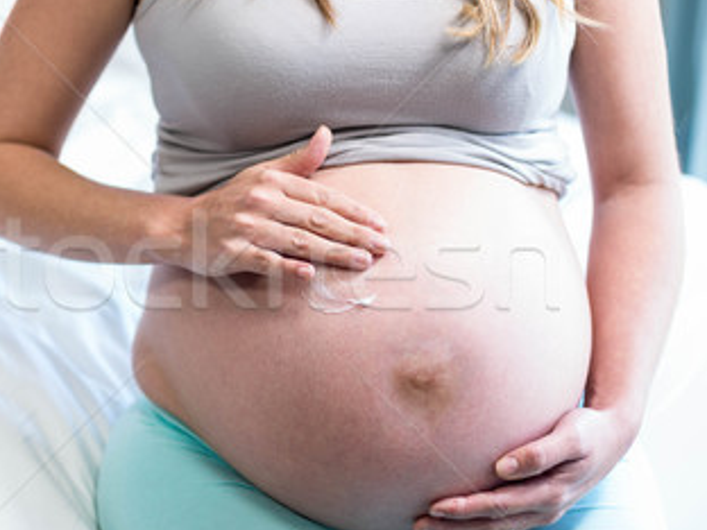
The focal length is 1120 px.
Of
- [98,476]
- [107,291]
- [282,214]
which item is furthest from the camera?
[107,291]

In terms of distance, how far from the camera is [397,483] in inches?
30.4

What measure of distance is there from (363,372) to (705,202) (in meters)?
0.77

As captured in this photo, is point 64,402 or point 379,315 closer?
point 379,315

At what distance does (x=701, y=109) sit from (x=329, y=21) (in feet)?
5.22

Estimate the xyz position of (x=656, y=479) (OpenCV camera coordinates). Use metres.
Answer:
(0.25, 0.18, 0.98)

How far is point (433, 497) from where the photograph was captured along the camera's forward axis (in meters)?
0.78

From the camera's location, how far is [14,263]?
1239 mm

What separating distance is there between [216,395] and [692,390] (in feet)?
1.54

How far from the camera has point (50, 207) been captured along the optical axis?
33.2 inches

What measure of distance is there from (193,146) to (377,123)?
0.15 metres

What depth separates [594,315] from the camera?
0.94m

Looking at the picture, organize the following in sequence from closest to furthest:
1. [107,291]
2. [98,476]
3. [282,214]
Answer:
[282,214]
[98,476]
[107,291]

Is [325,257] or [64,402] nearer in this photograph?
[325,257]

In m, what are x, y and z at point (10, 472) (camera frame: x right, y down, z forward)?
(-0.27, 0.16, 0.87)

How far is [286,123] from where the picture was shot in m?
0.86

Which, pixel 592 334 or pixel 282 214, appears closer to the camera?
pixel 282 214

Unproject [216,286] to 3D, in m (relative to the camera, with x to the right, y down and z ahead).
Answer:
(-0.10, 0.02, 0.83)

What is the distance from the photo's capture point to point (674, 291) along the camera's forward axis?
95cm

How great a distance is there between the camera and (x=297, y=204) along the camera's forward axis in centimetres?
78

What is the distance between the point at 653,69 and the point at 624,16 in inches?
2.0

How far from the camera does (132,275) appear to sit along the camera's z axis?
49.6 inches

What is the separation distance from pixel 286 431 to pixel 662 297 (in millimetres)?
345
